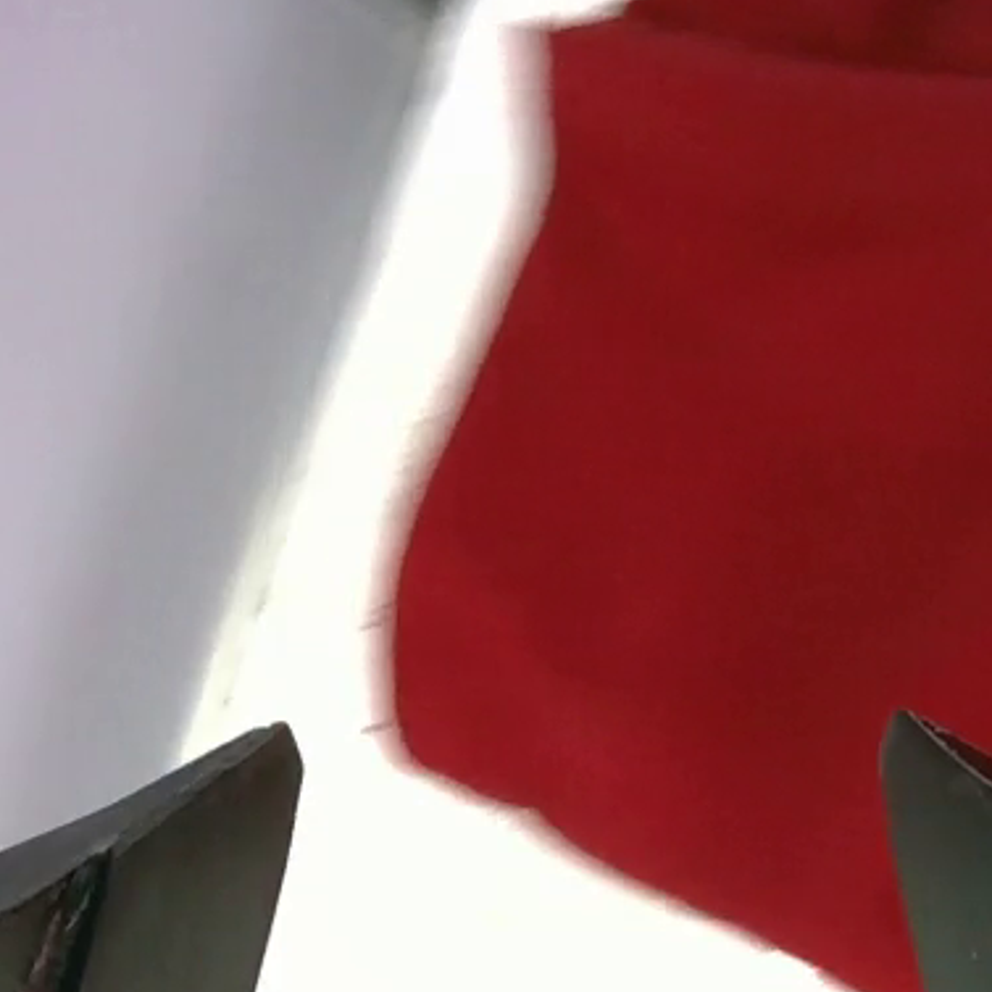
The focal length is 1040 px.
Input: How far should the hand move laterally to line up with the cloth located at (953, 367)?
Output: Right by 0.078m
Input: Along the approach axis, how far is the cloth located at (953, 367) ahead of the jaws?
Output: 0.099m
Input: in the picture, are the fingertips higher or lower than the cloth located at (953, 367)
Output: Lower
